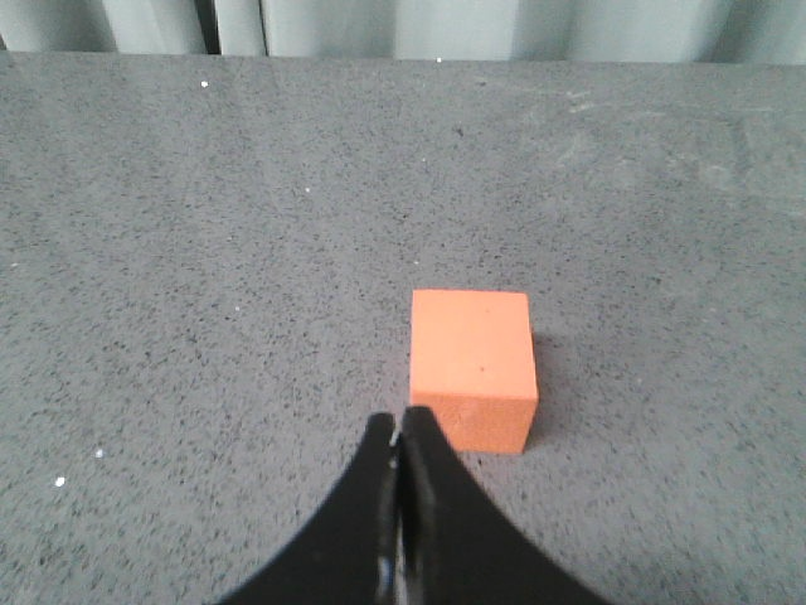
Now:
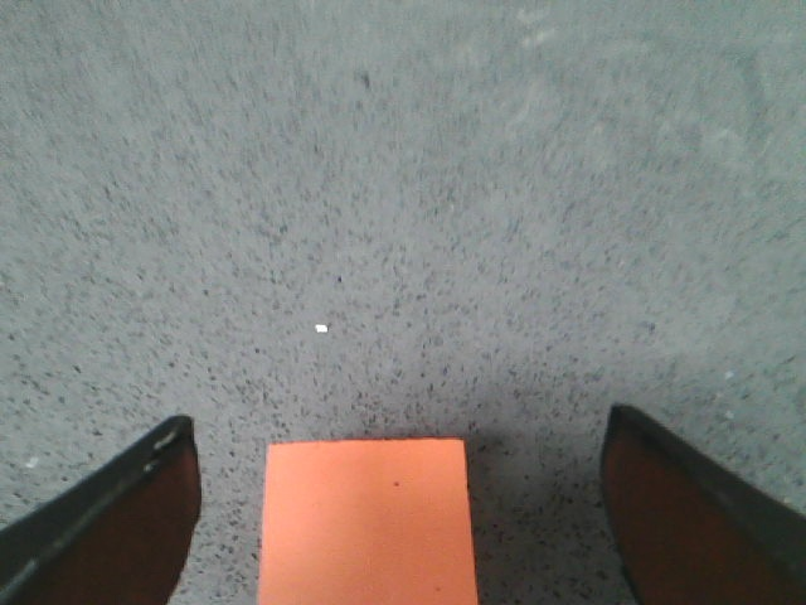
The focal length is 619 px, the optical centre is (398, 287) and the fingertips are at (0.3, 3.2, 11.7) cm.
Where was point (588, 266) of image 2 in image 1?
[614, 243]
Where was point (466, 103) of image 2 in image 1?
[529, 146]
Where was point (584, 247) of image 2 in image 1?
[612, 232]
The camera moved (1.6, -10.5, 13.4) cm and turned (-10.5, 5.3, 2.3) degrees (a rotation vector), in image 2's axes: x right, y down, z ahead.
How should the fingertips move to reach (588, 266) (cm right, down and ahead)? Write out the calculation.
Match in image 1: (614, 243)
Lens distortion: small
Without the rotation = (614, 243) rotated by (10.5, -5.3, -2.3) degrees = (553, 121)
Parallax in y = 121 - 266 = -145 px
Pixels from centre = 121 - 287 = -166 px
Depth = (focal length · move down - pixels from centre · move ahead) / parallax = (619 · (-10.5) - (-166) · 13.4) / (-145) = (-6499.5 - (-2224.4)) / (-145) = -4275.1 / (-145) = 29.5 cm
Right of the camera = (x - centre x) · depth / focal length = (588 - 398) · 29.5 / 619 = 9.1 cm
Down from the camera = (y - centre y) · depth / focal length = (266 - 287) · 29.5 / 619 = -1.0 cm
Offset = (right, down, depth) - fingertips = (9.1, -1.0, 29.5) - (0.3, 3.2, 11.7) = (8.8, -4.2, 17.8) cm
Between the fingers? no
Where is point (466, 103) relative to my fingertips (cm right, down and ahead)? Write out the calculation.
Match in image 1: (529, 146)
Lens distortion: small
Without the rotation = (529, 146) rotated by (10.5, -5.3, -2.3) degrees = (468, 19)
Parallax in y = 19 - 103 = -84 px
Pixels from centre = 19 - 287 = -268 px
Depth = (focal length · move down - pixels from centre · move ahead) / parallax = (619 · (-10.5) - (-268) · 13.4) / (-84) = (-6499.5 - (-3591.2)) / (-84) = -2908.3 / (-84) = 34.6 cm
Right of the camera = (x - centre x) · depth / focal length = (466 - 398) · 34.6 / 619 = 3.8 cm
Down from the camera = (y - centre y) · depth / focal length = (103 - 287) · 34.6 / 619 = -10.3 cm
Offset = (right, down, depth) - fingertips = (3.8, -10.3, 34.6) - (0.3, 3.2, 11.7) = (3.5, -13.5, 22.9) cm
Between the fingers? no
